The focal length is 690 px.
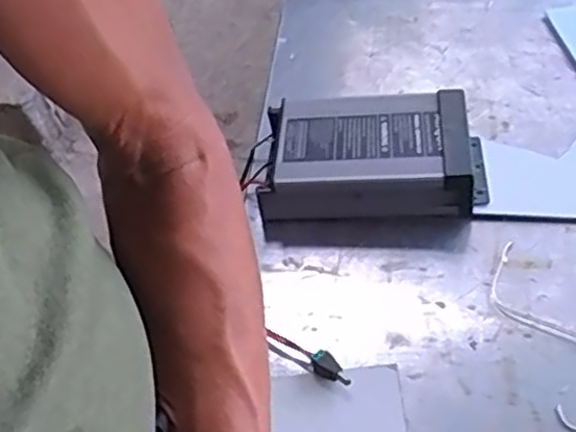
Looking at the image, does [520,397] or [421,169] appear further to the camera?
[421,169]

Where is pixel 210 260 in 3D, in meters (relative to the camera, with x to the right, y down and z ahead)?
(-0.037, 0.022, 0.341)

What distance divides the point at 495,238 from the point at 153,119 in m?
0.34

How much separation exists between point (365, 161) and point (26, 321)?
0.35m

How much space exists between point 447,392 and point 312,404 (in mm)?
94

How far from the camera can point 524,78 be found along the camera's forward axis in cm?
69.9

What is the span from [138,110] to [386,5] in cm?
56.8

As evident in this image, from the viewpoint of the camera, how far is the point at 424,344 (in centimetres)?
50.6

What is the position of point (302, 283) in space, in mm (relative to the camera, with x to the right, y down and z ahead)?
(12, 54, 555)

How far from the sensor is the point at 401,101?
616 millimetres

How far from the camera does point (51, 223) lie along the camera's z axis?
12.09 inches

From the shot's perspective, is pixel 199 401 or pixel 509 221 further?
pixel 509 221

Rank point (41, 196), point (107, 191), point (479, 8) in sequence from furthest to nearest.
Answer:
point (479, 8) → point (107, 191) → point (41, 196)

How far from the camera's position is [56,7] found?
9.98 inches

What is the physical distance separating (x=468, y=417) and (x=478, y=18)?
0.51 meters

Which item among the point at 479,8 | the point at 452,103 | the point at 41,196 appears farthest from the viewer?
the point at 479,8

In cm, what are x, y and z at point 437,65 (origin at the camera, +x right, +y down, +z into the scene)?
(15.8, -15.9, 72.3)

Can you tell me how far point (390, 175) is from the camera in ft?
1.82

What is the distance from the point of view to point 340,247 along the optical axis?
0.58 meters

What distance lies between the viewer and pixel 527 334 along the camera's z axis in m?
0.51

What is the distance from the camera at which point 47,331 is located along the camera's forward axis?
25.8 cm

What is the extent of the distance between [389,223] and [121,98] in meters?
0.33
